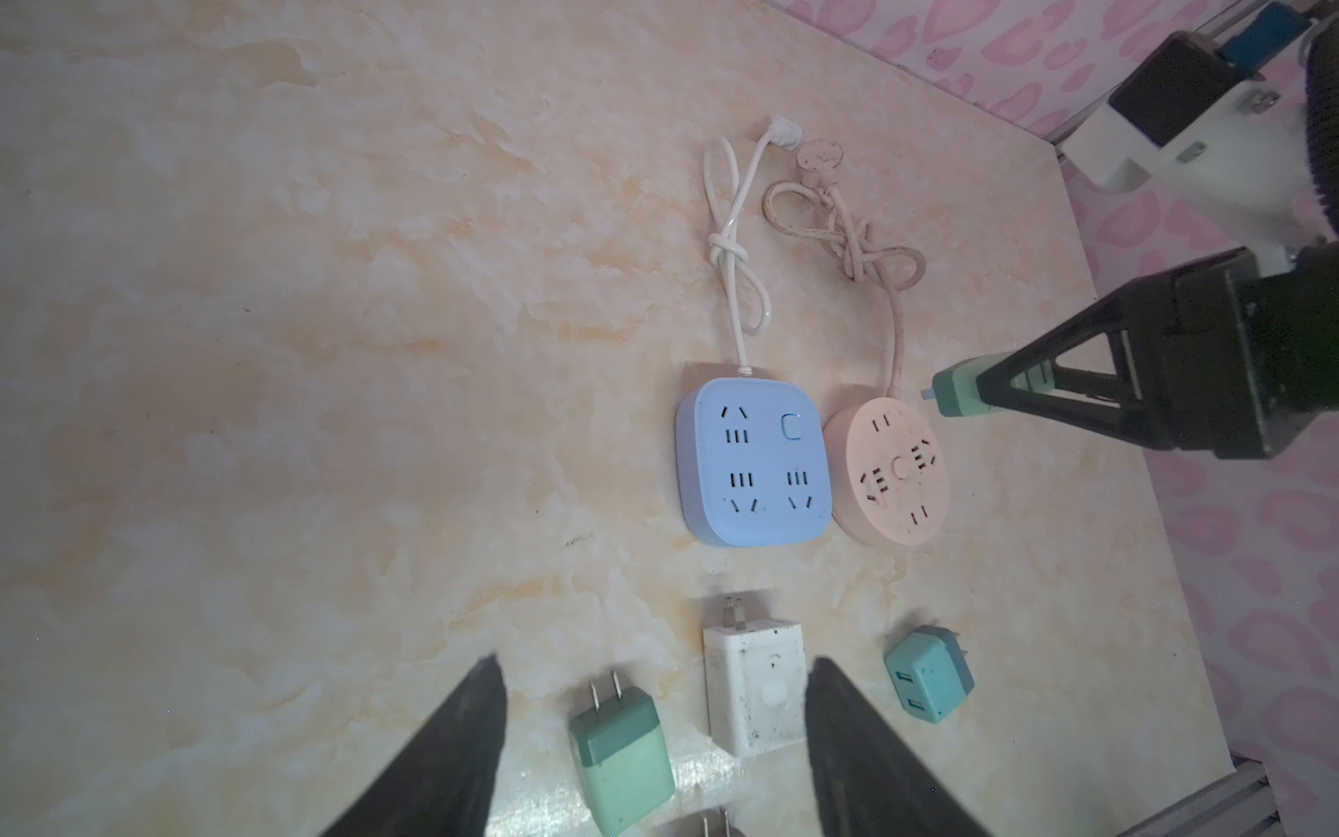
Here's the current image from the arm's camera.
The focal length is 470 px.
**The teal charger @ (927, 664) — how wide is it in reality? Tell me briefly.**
Just about 0.051 m.

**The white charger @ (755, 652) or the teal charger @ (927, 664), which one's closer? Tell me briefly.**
The white charger, it seems.

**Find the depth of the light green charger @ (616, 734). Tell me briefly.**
0.225 m, roughly.

